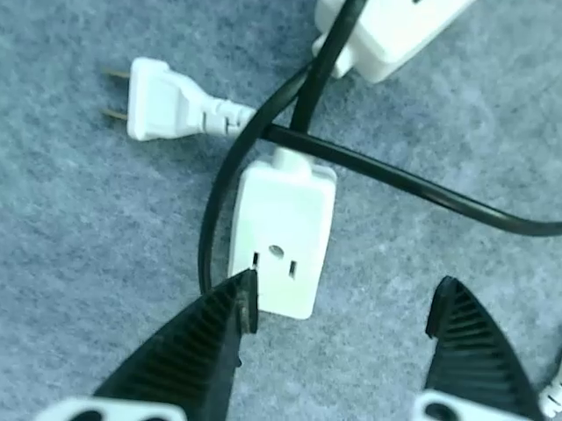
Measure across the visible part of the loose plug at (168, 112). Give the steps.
Actual span ≈ 2.2 cm
Endpoints: (154, 139), (187, 77)
Apparent span = √((187 - 154)² + (139 - 77)²) = 70 px
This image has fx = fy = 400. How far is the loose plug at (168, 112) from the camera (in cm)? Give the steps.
Distance = focal length × actual span / apparent span = 400 × 2.2 / 70 = 12.6 cm
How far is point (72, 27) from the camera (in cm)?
12.6
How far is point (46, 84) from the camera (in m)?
0.130
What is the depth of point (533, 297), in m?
0.153
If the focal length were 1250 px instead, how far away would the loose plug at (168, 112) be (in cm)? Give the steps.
Distance = focal length × actual span / apparent span = 1250 × 2.2 / 70 = 39.3 cm
